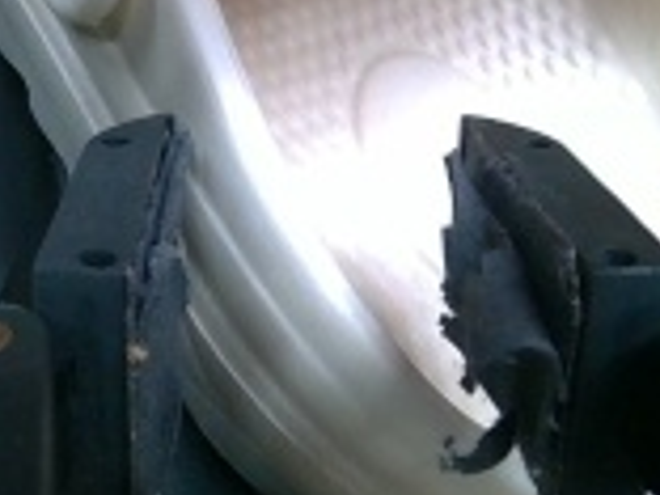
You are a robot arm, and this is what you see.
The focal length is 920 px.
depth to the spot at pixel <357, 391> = 4.5 in
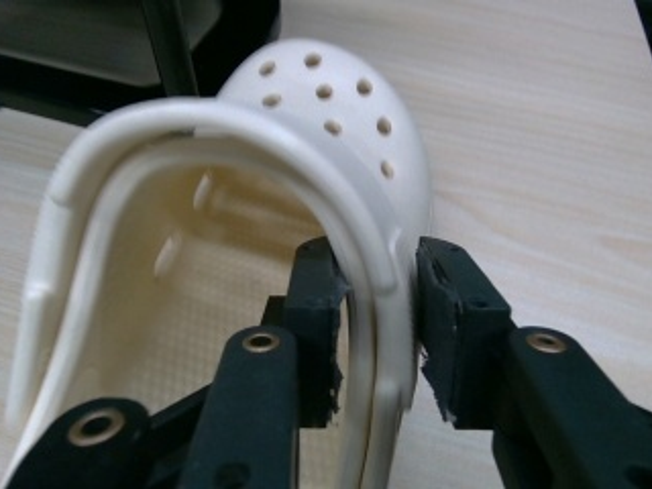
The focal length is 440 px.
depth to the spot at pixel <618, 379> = 7.0 in
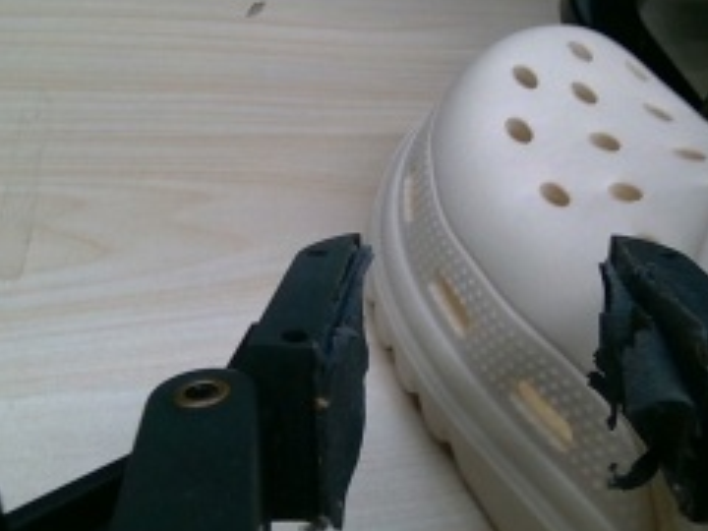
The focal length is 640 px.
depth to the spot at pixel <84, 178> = 9.0 in
